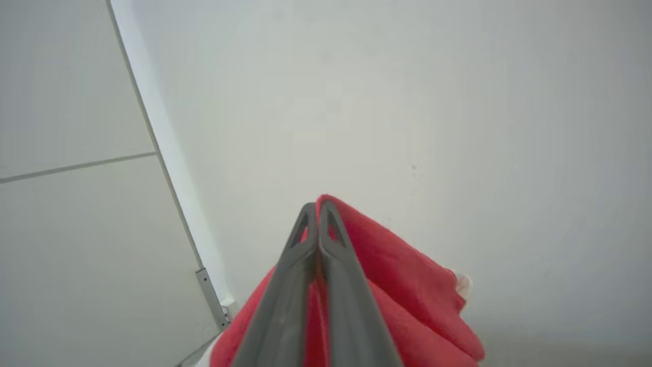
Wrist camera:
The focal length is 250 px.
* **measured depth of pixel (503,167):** 35 centimeters.
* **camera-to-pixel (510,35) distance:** 30 centimeters.
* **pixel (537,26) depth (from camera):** 29 centimeters.
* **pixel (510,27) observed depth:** 30 centimeters.
